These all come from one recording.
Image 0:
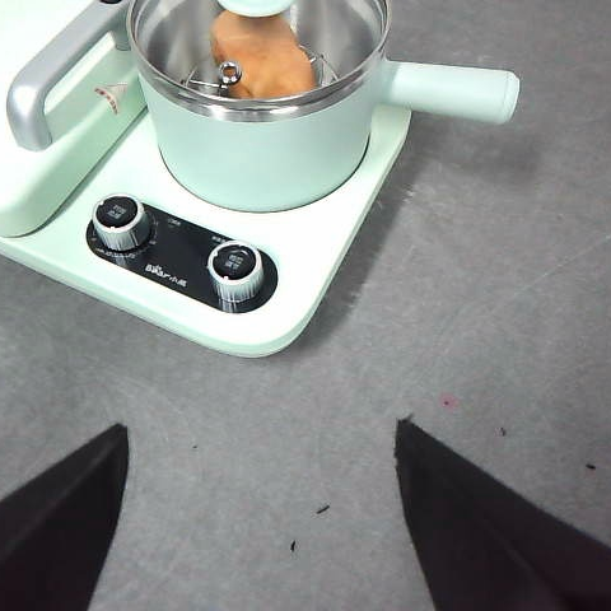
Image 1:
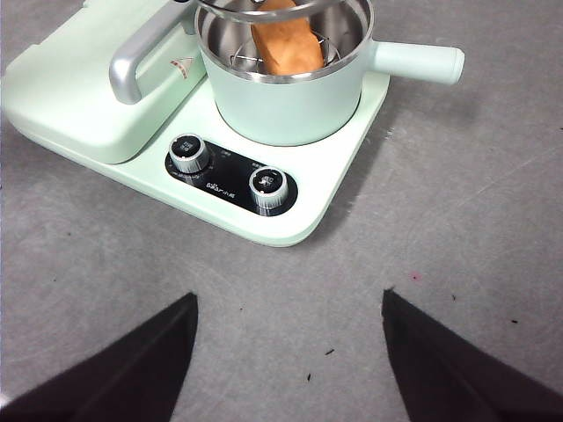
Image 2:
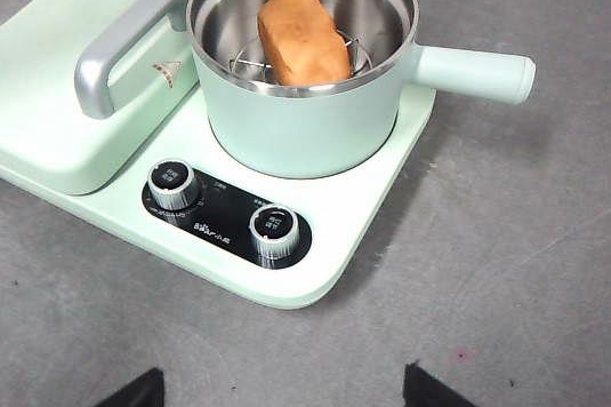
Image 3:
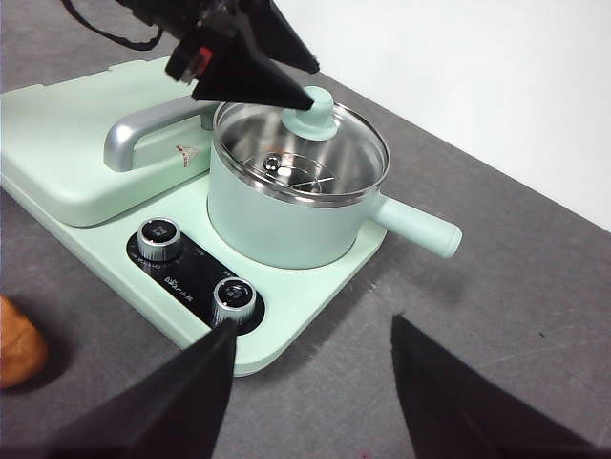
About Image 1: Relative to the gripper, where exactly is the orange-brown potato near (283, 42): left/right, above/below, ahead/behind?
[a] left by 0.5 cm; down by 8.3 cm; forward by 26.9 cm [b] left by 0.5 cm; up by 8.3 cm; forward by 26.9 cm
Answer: [b]
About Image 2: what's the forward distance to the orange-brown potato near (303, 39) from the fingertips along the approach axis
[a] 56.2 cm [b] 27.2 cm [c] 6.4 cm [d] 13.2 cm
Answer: [b]
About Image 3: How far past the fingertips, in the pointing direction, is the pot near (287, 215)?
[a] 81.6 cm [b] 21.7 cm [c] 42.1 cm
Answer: [b]
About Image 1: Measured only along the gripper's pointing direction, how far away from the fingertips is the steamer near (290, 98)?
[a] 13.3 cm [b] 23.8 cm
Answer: [b]
